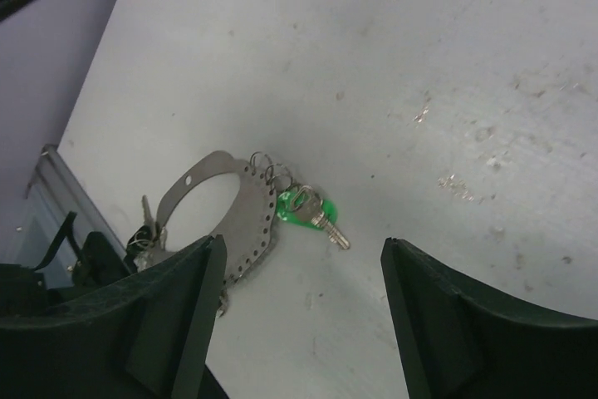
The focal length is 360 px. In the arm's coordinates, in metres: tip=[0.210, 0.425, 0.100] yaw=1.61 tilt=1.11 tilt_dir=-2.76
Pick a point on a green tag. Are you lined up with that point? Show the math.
Green tag: pixel (287, 216)
Going straight down, the gripper lands at: (386, 244)
Gap right in the image ≈ -0.072 m
Gap up in the image ≈ 0.021 m
Image right, in the arm's axes = (cos(yaw), sin(yaw)) = (cos(1.61), sin(1.61)) = (-0.039, 0.999)
Image up, in the arm's axes = (-sin(yaw), cos(yaw)) = (-0.999, -0.039)
Move = gap right · image right + gap up · image up = -0.072 · (-0.039, 0.999) + 0.021 · (-0.999, -0.039) = (-0.018, -0.073) m
Goal = tip + move = (0.210, 0.425) + (-0.018, -0.073) = (0.192, 0.352) m
Length of the move = √((-0.018)² + (-0.073)²) = 0.075 m
Lined up (within 0.02 m)? 0.075 ≥ 0.02, so no
